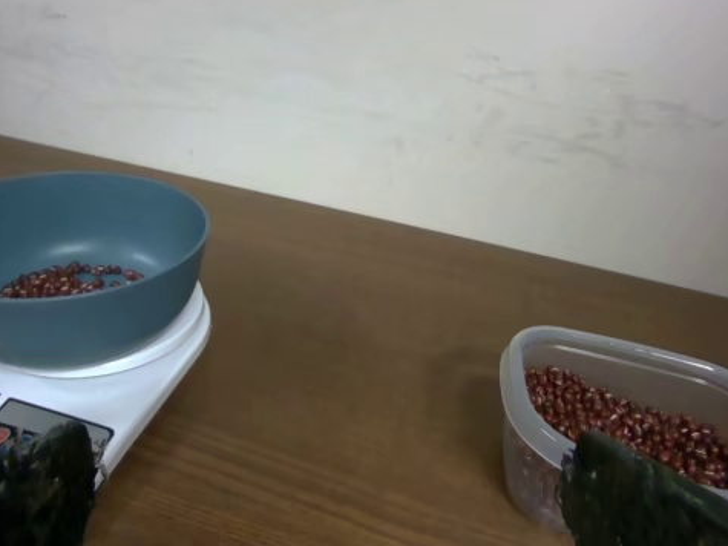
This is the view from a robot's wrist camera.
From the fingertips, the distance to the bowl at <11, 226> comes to 344 mm.
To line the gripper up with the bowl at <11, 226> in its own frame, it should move 229 mm to the left and 45 mm down.
